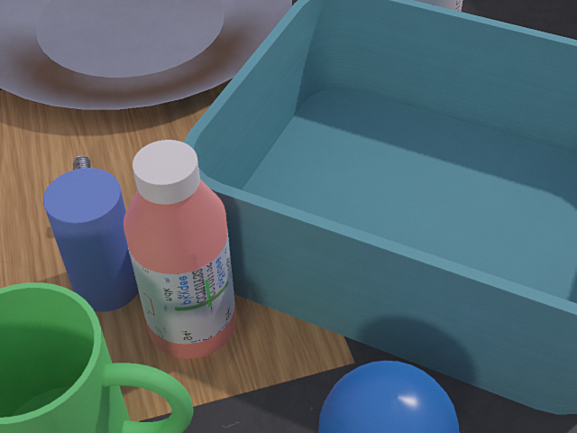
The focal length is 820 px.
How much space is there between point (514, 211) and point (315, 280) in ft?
0.53

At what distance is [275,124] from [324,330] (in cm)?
16.1

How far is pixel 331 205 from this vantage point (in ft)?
1.74

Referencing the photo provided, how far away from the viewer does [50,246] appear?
20.24 inches

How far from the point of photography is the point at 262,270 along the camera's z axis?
0.46 m

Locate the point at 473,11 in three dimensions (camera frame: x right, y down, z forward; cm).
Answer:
(15.5, -17.2, 68.3)

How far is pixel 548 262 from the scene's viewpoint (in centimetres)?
49.7

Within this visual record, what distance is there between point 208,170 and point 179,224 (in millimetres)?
101

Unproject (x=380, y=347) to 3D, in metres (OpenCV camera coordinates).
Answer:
(0.052, 0.074, 0.458)

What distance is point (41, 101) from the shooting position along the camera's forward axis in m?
0.58

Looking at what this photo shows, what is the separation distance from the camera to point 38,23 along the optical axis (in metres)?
0.67

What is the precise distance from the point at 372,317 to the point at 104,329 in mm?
155

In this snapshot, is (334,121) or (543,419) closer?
(543,419)

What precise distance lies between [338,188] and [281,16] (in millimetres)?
181

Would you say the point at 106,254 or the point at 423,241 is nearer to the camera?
the point at 106,254

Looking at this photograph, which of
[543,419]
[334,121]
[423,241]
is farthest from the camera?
[334,121]

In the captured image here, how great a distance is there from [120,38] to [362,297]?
0.34 meters

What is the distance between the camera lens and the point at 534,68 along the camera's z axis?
0.53m

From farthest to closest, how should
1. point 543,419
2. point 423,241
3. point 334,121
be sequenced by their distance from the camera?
point 334,121 > point 423,241 > point 543,419

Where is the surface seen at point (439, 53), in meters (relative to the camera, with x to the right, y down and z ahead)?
(0.102, -0.110, 0.554)

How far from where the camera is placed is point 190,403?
1.238 feet

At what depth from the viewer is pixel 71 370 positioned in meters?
0.43

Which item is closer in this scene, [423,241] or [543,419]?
[543,419]
